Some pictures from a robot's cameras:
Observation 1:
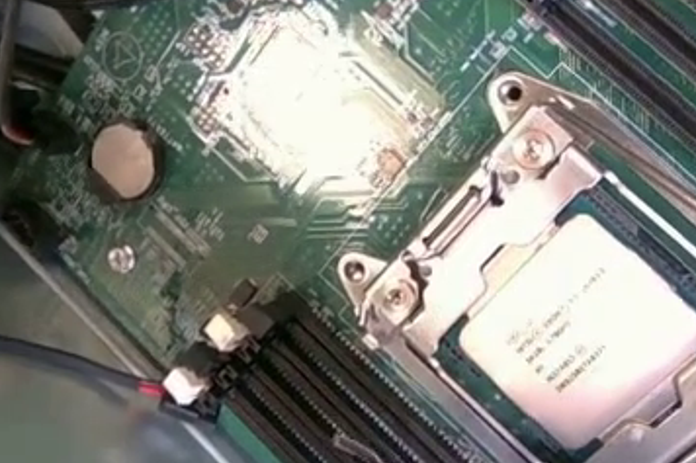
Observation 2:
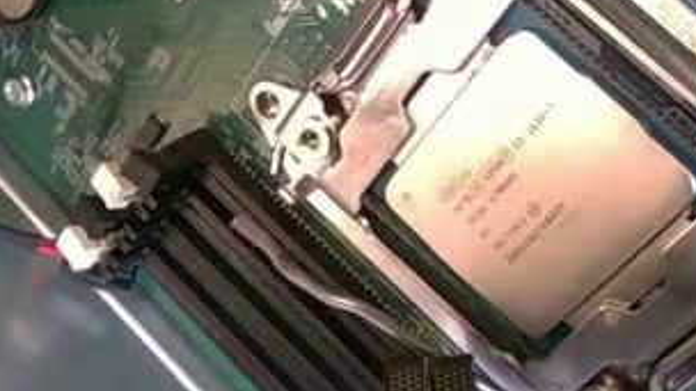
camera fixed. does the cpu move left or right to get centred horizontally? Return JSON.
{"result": "left"}
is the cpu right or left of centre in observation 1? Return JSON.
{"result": "right"}
